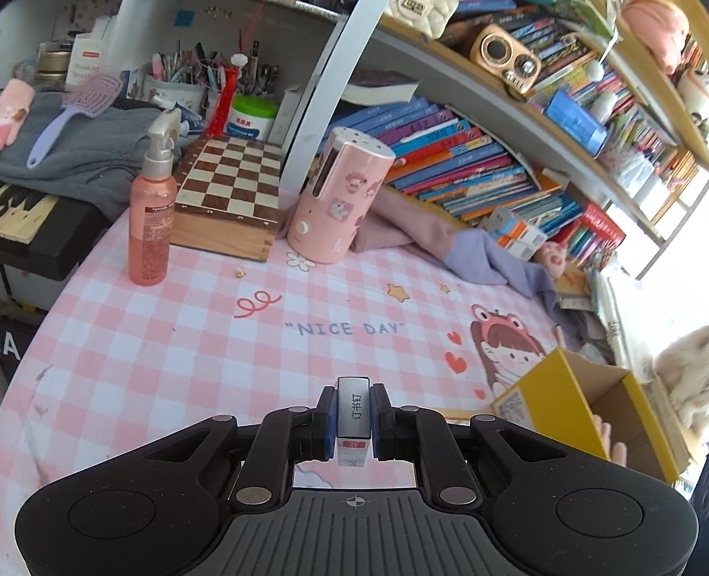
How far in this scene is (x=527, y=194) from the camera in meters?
0.685

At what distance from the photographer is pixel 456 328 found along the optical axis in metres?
0.487

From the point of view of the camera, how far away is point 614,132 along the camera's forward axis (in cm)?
55.2

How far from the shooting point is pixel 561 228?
2.488 feet

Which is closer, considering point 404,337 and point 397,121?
point 404,337

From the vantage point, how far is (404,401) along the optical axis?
1.134 ft

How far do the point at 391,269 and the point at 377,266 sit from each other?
24 mm

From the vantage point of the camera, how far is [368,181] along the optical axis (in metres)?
0.389

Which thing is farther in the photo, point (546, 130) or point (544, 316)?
point (544, 316)

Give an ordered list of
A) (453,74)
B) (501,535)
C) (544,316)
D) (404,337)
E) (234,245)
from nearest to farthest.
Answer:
(501,535) → (234,245) → (404,337) → (453,74) → (544,316)

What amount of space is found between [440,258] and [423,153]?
214 millimetres

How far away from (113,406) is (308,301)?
0.785 feet

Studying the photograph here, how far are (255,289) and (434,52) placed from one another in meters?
0.449

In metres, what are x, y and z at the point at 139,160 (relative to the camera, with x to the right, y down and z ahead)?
(-0.272, -0.167, 0.362)

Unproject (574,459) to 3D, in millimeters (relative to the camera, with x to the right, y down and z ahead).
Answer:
(51, 39, 62)

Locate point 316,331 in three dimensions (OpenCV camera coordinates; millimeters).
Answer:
(-41, 45, 366)

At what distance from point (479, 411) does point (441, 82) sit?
68.2 centimetres

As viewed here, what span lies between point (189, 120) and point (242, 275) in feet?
1.372

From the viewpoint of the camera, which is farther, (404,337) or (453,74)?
(453,74)

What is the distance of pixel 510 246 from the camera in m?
0.704

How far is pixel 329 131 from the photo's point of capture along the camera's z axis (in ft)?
1.922

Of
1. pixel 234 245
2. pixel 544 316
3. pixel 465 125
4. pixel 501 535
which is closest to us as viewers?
pixel 501 535

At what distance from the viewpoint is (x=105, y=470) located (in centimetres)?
5.5
